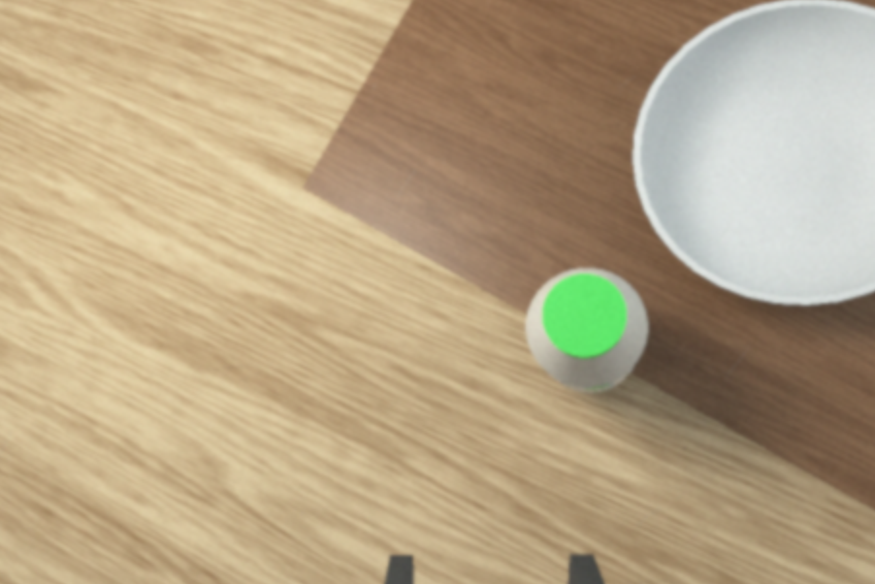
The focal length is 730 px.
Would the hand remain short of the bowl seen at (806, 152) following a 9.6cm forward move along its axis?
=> Yes.
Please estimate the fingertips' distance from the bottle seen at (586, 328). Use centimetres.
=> It measures 11.4cm.
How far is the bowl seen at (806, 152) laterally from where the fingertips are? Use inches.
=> 6.7in to the right to line up with the bowl seen at (806, 152).
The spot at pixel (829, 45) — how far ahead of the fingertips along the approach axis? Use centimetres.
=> 23.7cm more.
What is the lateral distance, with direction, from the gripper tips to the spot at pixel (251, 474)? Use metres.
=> Close to 0.119m to the left.
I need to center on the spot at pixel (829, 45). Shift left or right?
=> The spot at pixel (829, 45)? right.
